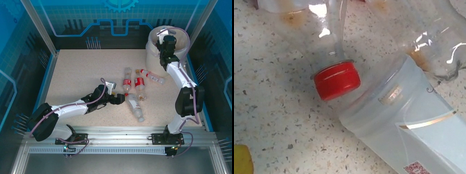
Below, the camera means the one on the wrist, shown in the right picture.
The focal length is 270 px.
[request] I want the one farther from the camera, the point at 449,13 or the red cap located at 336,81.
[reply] The point at 449,13.
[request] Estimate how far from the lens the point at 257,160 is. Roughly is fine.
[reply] 18 cm.
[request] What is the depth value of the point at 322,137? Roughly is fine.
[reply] 21 cm.
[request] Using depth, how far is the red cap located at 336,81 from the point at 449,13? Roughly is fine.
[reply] 12 cm.
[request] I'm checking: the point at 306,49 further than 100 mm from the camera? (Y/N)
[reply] Y.
